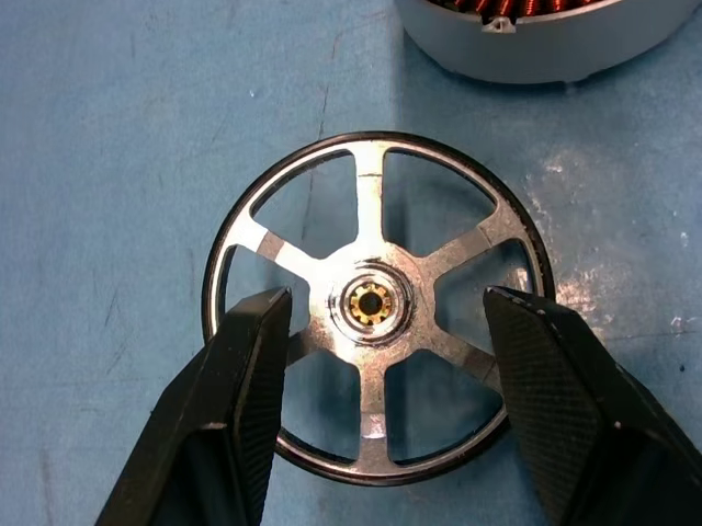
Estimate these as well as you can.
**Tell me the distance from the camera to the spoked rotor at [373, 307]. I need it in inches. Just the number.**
3.8

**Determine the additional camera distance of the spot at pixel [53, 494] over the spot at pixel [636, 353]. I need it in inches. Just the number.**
2.3

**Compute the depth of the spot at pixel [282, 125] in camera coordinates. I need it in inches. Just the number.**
6.1

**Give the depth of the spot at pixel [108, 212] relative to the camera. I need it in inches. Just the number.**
7.1

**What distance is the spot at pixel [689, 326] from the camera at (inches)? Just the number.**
3.9

